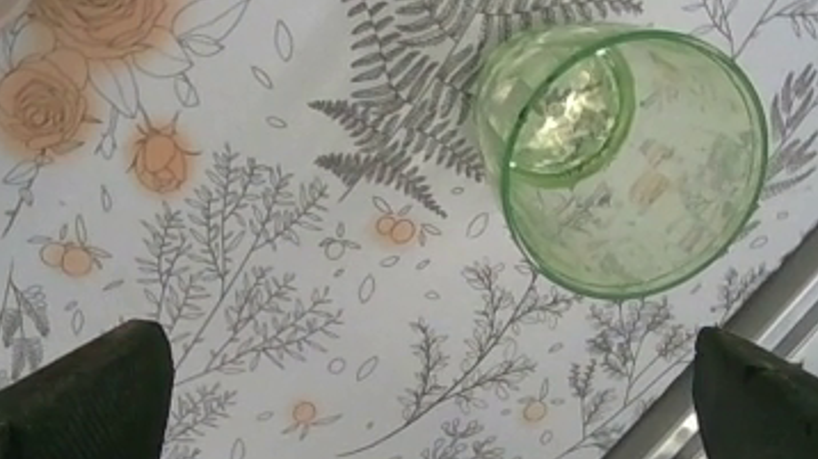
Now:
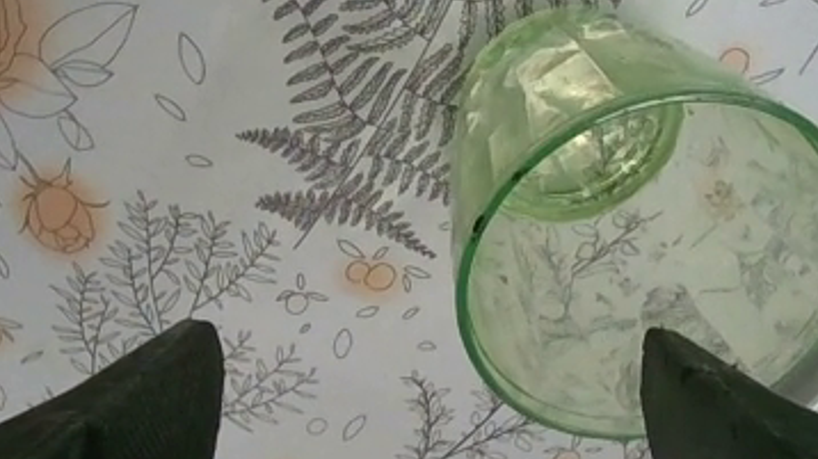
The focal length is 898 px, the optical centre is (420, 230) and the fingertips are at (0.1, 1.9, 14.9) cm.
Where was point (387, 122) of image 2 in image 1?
[420, 102]
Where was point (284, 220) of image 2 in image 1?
[334, 176]
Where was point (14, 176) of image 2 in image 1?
[132, 124]
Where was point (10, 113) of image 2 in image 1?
[139, 71]
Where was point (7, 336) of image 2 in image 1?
[97, 265]
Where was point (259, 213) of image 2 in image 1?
[316, 169]
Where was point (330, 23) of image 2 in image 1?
[387, 23]
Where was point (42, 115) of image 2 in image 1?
[163, 75]
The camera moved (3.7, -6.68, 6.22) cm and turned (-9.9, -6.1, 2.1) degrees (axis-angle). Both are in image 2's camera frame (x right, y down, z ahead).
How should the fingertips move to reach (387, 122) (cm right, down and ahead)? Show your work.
In image 1: (420, 102)
Lens distortion: small
Without the rotation = (420, 102) rotated by (9.9, 6.1, -2.1) degrees = (510, -65)
Disparity in y = -65 - 122 = -187 px
Pixels from centre = -65 - 230 = -295 px
Depth = (focal length × move down - pixels from centre × move ahead) / disparity = (898 × (-6.68) - (-295) × 6.22) / (-187) = (-5998.64 - (-1834.9)) / (-187) = -4163.74 / (-187) = 22.3 cm
Right of the camera = (x - centre x) × depth / focal length = (387 - 420) × 22.3 / 898 = -0.8 cm
Down from the camera = (y - centre y) × depth / focal length = (122 - 230) × 22.3 / 898 = -2.7 cm
From the fingertips = (right, down, depth) - fingertips = (-0.8, -2.7, 22.3) - (0.1, 1.9, 14.9) = (-0.9, -4.6, 7.4) cm
Would closing now pinch that exact spot? no
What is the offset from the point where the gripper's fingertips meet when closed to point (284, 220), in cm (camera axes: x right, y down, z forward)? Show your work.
In image 1: (334, 176)
Lens distortion: small
Without the rotation = (334, 176) rotated by (9.9, 6.1, -2.1) degrees = (424, 19)
Disparity in y = 19 - 220 = -201 px
Pixels from centre = 19 - 230 = -211 px
Depth = (focal length × move down - pixels from centre × move ahead) / disparity = (898 × (-6.68) - (-211) × 6.22) / (-201) = (-5998.64 - (-1312.42)) / (-201) = -4686.22 / (-201) = 23.3 cm
Right of the camera = (x - centre x) × depth / focal length = (284 - 420) × 23.3 / 898 = -3.5 cm
Down from the camera = (y - centre y) × depth / focal length = (220 - 230) × 23.3 / 898 = -0.3 cm
From the fingertips = (right, down, depth) - fingertips = (-3.5, -0.3, 23.3) - (0.1, 1.9, 14.9) = (-3.6, -2.2, 8.4) cm
Would closing now pinch that exact spot? no
